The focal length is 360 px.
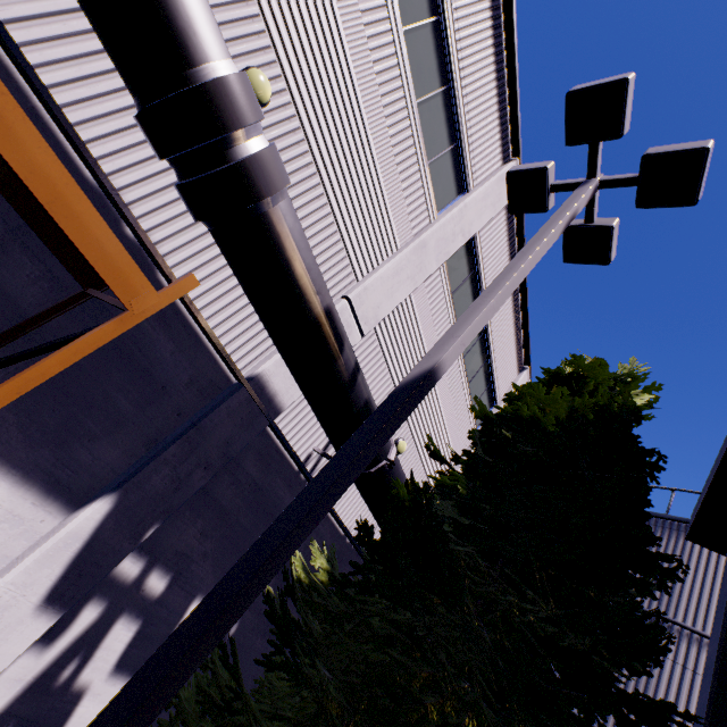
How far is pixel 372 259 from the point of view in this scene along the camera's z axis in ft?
24.4

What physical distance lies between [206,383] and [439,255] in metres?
6.01

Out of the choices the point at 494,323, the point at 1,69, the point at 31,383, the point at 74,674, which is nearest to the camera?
the point at 31,383

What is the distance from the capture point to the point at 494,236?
10.9 m

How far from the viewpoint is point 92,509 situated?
464 centimetres

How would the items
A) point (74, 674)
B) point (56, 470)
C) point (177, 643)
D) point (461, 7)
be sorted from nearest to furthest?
point (177, 643)
point (56, 470)
point (74, 674)
point (461, 7)

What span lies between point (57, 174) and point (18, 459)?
11.4 feet

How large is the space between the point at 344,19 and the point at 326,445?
7.50 meters

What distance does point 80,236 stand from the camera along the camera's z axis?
8.54ft

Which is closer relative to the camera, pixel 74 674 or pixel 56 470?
pixel 56 470

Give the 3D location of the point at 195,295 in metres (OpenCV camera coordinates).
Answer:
(-2.36, -0.95, 5.13)

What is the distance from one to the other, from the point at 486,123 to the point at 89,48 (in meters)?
8.55

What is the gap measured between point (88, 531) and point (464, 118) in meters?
10.6

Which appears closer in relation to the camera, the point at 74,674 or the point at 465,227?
the point at 74,674

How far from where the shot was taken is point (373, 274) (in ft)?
24.2

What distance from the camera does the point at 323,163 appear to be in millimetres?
6098

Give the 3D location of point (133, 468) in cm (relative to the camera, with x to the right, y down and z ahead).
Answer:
(-314, 143, 496)

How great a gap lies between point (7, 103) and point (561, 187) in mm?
6197

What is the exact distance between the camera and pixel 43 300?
13.1 ft

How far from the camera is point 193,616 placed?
213cm

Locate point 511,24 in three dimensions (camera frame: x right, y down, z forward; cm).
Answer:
(353, -808, 866)

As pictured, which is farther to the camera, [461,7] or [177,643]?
[461,7]

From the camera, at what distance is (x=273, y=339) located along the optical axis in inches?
199
